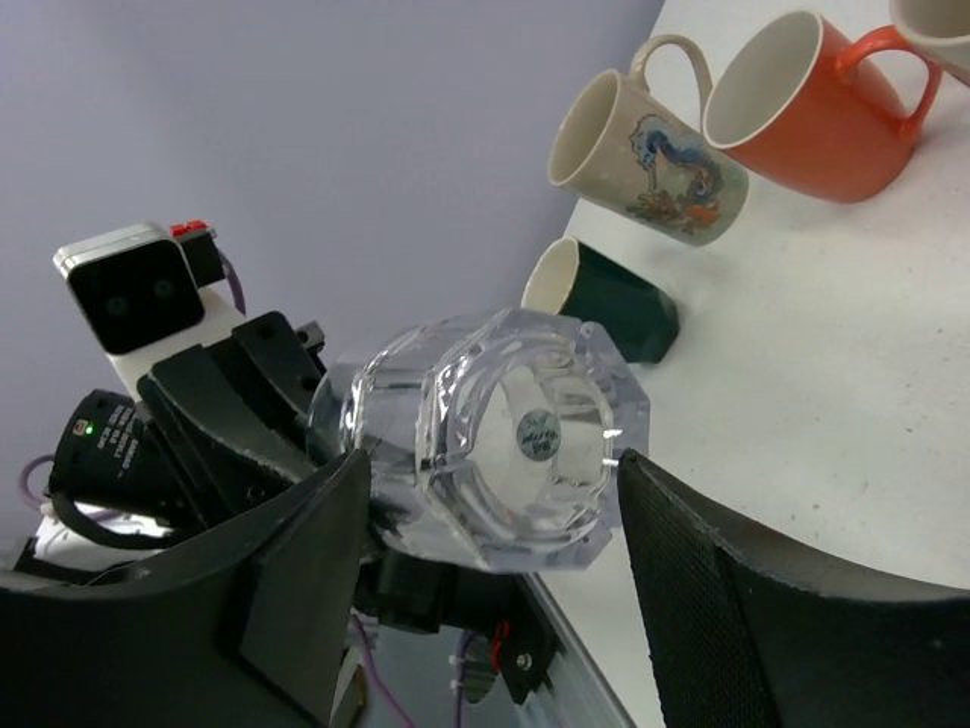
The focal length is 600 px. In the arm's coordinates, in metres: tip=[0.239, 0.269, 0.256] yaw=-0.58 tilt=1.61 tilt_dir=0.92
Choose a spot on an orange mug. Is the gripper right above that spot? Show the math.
Orange mug: pixel (804, 109)
Going straight down, the gripper lands at: (491, 445)
Offset right in the picture ~ 0.076 m
Offset up in the picture ~ 0.225 m
Picture right, in the arm's axes = (cos(yaw), sin(yaw)) = (cos(-0.58), sin(-0.58)) = (0.836, -0.548)
Picture up, in the arm's axes = (-sin(yaw), cos(yaw)) = (0.548, 0.836)
Move = offset right * picture right + offset up * picture up = 0.076 * (0.836, -0.548) + 0.225 * (0.548, 0.836) = (0.187, 0.146) m
Goal = tip + move = (0.239, 0.269) + (0.187, 0.146) = (0.426, 0.415) m
Distance to move = sqrt(0.187**2 + 0.146**2) = 0.237 m
Lined up (within 0.02 m)? 0.237 >= 0.02, so no
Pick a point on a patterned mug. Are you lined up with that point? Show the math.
Patterned mug: pixel (625, 152)
Going straight down, the gripper lands at: (491, 445)
Offset right in the picture ~ -0.017 m (measured in the arm's xy plane; from this camera angle, the point appears right of the landing spot)
Offset up in the picture ~ 0.315 m
Picture right, in the arm's axes = (cos(yaw), sin(yaw)) = (cos(-0.58), sin(-0.58)) = (0.836, -0.548)
Picture up, in the arm's axes = (-sin(yaw), cos(yaw)) = (0.548, 0.836)
Move = offset right * picture right + offset up * picture up = -0.017 * (0.836, -0.548) + 0.315 * (0.548, 0.836) = (0.158, 0.273) m
Goal = tip + move = (0.239, 0.269) + (0.158, 0.273) = (0.397, 0.542) m
Distance to move = sqrt(0.158**2 + 0.273**2) = 0.315 m
Lined up (within 0.02 m)? 0.315 >= 0.02, so no
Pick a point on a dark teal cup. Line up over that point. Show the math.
Dark teal cup: pixel (573, 281)
Going straight down, the gripper lands at: (491, 445)
Offset right in the picture ~ -0.098 m (measured in the arm's xy plane; from this camera angle, the point appears right of the landing spot)
Offset up in the picture ~ 0.261 m
Picture right, in the arm's axes = (cos(yaw), sin(yaw)) = (cos(-0.58), sin(-0.58)) = (0.836, -0.548)
Picture up, in the arm's axes = (-sin(yaw), cos(yaw)) = (0.548, 0.836)
Move = offset right * picture right + offset up * picture up = -0.098 * (0.836, -0.548) + 0.261 * (0.548, 0.836) = (0.061, 0.272) m
Goal = tip + move = (0.239, 0.269) + (0.061, 0.272) = (0.300, 0.541) m
Distance to move = sqrt(0.061**2 + 0.272**2) = 0.279 m
Already lined up (within 0.02 m)? 0.279 >= 0.02, so no
